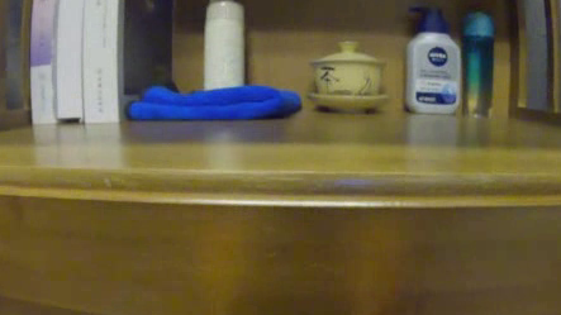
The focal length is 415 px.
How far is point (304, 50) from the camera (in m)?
0.519
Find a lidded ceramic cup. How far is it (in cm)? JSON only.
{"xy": [347, 75], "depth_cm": 46.7}
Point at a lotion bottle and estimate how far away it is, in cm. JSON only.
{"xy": [435, 66], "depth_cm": 47.2}
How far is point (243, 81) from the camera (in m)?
0.497
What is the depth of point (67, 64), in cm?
37.6
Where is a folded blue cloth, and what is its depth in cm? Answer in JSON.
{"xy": [213, 103], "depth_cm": 40.8}
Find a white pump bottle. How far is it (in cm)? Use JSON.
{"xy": [224, 31], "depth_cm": 46.6}
